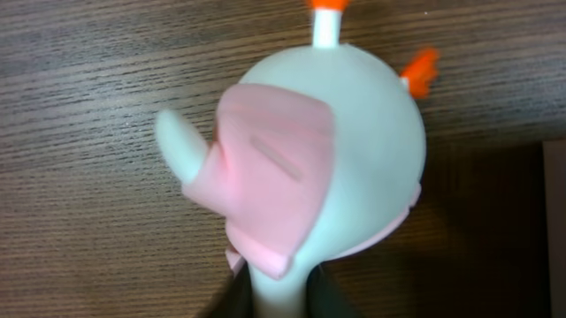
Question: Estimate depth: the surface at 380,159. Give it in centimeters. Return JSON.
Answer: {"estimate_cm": 7.2}

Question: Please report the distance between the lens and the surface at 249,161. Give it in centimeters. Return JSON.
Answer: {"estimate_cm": 6.9}

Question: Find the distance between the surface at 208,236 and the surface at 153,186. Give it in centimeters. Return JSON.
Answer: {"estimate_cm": 2.9}

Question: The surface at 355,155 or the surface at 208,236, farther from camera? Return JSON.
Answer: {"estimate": "surface at 208,236"}

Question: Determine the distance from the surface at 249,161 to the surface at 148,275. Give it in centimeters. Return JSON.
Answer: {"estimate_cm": 8.1}

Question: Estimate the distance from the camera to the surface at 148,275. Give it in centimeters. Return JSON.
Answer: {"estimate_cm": 11.6}

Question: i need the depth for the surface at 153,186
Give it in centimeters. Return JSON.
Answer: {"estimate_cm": 11.3}

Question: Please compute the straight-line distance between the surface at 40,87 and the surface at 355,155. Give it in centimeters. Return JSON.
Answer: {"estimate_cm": 12.0}

